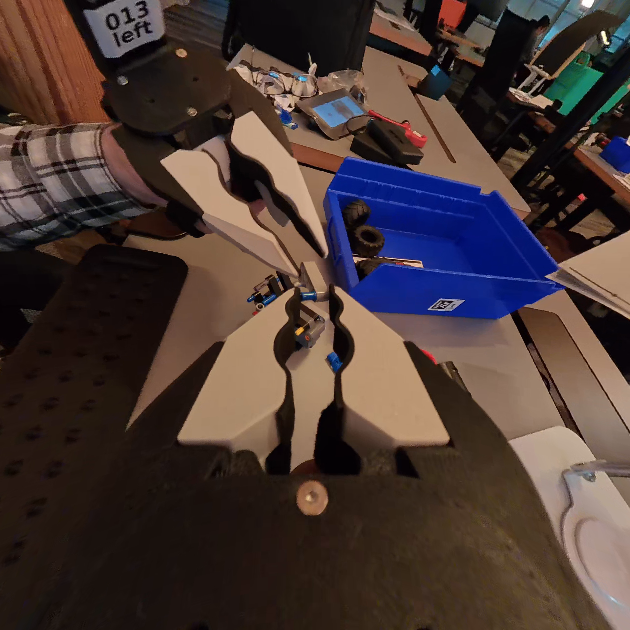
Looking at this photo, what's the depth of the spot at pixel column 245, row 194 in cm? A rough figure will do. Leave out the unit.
20

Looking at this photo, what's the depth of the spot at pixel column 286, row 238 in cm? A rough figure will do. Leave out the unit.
40

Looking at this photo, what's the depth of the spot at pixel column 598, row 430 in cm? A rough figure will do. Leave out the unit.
35

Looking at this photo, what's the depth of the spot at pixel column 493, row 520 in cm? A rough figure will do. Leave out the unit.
5

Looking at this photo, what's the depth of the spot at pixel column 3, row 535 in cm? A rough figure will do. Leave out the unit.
16

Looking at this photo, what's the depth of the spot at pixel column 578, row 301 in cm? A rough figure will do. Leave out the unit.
174

